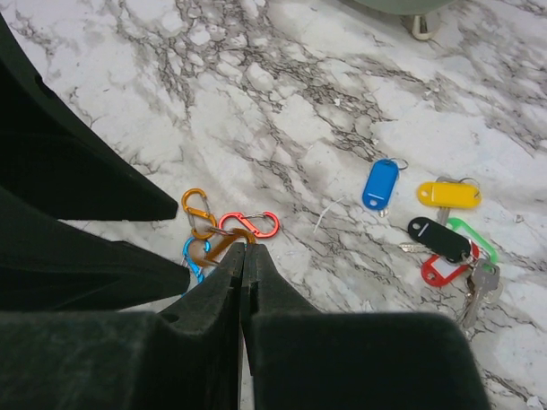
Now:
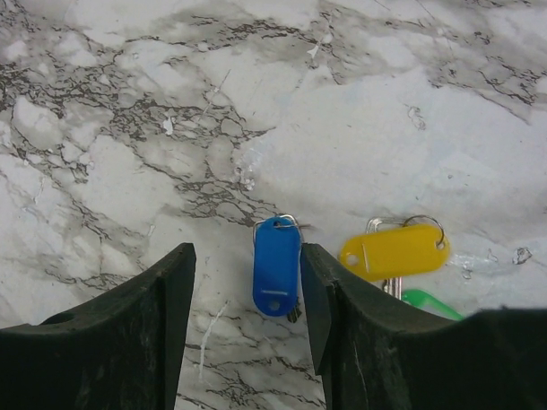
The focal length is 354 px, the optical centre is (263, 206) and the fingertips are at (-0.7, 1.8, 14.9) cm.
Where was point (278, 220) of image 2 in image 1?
[389, 161]
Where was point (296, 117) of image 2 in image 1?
[410, 119]
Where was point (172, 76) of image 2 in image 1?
[347, 80]
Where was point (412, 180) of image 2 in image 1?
[466, 166]
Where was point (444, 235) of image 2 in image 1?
[479, 192]
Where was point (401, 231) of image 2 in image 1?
[455, 185]
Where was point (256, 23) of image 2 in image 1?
[400, 71]
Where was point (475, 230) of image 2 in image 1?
[496, 199]
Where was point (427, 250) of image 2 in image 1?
[468, 197]
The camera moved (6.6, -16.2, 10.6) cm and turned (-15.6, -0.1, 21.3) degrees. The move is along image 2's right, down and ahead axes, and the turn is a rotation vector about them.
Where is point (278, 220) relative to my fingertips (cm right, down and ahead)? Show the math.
Same point in image 1: (389, 161)
Lens distortion: small
Without the rotation = (389, 161) rotated by (15.6, 0.1, -21.3) degrees = (355, 10)
Parallax in y = 10 − 220 = -210 px
Pixels from centre = 10 − 206 = -196 px
Depth = (focal length × move down − pixels from centre × move ahead) / parallax = (354 × (-16.2) − (-196) × 10.6) / (-210) = (-5734.8 − (-2077.6)) / (-210) = -3657.2 / (-210) = 17.4 cm
Right of the camera = (x − centre x) × depth / focal length = (278 − 263) × 17.4 / 354 = 0.7 cm
Down from the camera = (y − centre y) × depth / focal length = (220 − 206) × 17.4 / 354 = 0.7 cm
From the fingertips = (right, down, depth) − fingertips = (0.7, 0.7, 17.4) − (-0.7, 1.8, 14.9) = (1.4, -1.1, 2.5) cm
Would closing now pinch that exact spot? no
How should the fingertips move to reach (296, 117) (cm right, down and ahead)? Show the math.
Same point in image 1: (410, 119)
Lens distortion: small
Without the rotation = (410, 119) rotated by (15.6, 0.1, -21.3) degrees = (364, -49)
Parallax in y = -49 − 117 = -166 px
Pixels from centre = -49 − 206 = -255 px
Depth = (focal length × move down − pixels from centre × move ahead) / parallax = (354 × (-16.2) − (-255) × 10.6) / (-166) = (-5734.8 − (-2703)) / (-166) = -3031.8 / (-166) = 18.3 cm
Right of the camera = (x − centre x) × depth / focal length = (296 − 263) × 18.3 / 354 = 1.7 cm
Down from the camera = (y − centre y) × depth / focal length = (117 − 206) × 18.3 / 354 = -4.6 cm
From the fingertips = (right, down, depth) − fingertips = (1.7, -4.6, 18.3) − (-0.7, 1.8, 14.9) = (2.4, -6.4, 3.4) cm
Would closing now pinch that exact spot? no
